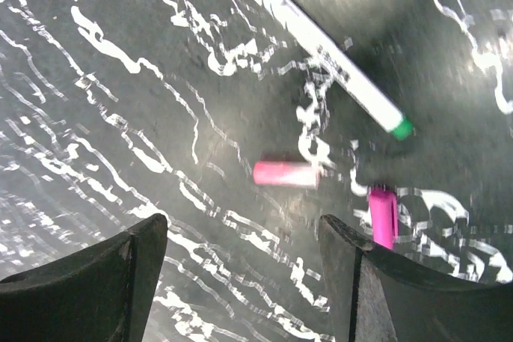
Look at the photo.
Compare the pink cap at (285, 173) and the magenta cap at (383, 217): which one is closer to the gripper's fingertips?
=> The pink cap.
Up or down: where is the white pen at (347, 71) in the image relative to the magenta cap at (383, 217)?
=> Up.
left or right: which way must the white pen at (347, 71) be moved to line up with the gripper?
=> Left.
